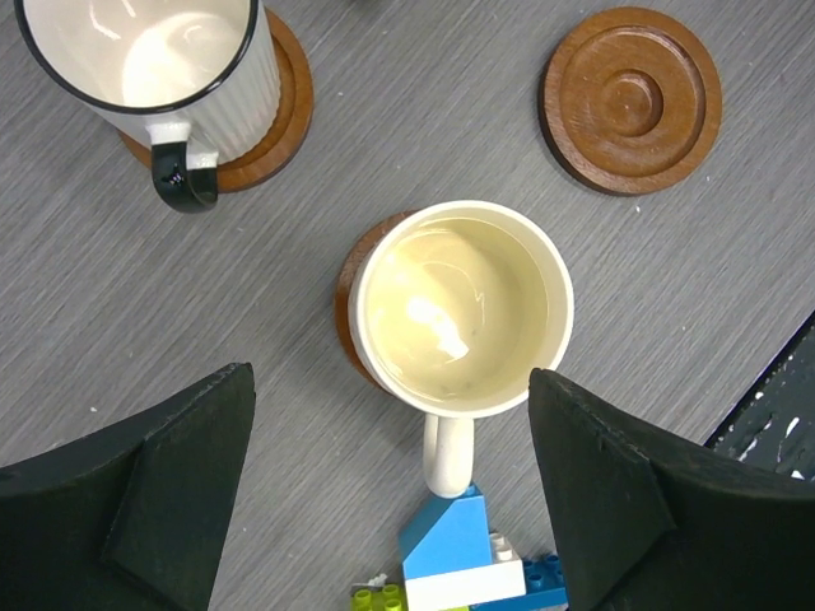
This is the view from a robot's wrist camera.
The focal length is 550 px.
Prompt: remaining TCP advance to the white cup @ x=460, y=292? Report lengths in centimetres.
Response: 12.3 cm ahead.

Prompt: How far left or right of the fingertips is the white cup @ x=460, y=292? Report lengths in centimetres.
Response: 3.7 cm to the right, approximately.

